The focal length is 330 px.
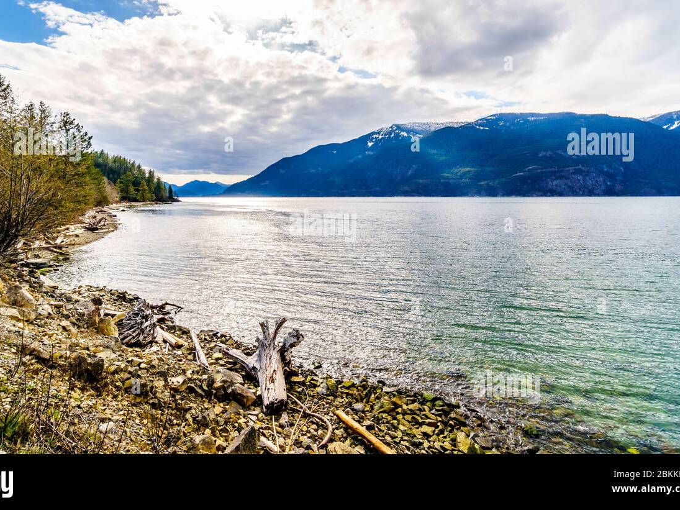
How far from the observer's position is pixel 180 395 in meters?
8.52

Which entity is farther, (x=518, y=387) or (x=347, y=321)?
(x=347, y=321)

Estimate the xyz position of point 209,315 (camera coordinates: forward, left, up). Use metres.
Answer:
(18.53, 7.48, -3.48)

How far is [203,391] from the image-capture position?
29.6ft

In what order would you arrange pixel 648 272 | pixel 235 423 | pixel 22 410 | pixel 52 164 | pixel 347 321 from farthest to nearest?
1. pixel 648 272
2. pixel 52 164
3. pixel 347 321
4. pixel 235 423
5. pixel 22 410

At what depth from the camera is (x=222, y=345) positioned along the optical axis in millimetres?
14000

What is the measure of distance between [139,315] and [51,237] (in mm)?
42503

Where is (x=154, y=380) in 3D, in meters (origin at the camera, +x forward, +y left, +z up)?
(8.78, 5.09, -3.43)

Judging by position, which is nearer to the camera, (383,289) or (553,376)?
(553,376)

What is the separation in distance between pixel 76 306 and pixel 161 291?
303 inches

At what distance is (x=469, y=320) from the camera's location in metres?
18.3

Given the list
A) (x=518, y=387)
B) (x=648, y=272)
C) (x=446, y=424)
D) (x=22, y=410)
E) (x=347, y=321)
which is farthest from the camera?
(x=648, y=272)

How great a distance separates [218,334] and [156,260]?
2345 centimetres

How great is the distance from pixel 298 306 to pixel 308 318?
2219 mm

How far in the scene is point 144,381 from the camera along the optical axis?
8390 mm

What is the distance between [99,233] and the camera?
182 feet

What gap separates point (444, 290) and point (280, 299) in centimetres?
1159

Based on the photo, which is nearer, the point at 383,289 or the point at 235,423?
the point at 235,423

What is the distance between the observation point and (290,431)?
8285mm

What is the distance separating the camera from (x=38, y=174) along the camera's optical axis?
21456 mm

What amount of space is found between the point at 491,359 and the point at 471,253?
1064 inches

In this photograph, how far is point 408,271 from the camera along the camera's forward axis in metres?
30.2

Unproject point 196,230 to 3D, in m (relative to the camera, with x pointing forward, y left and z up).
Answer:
(66.19, 29.43, 5.04)
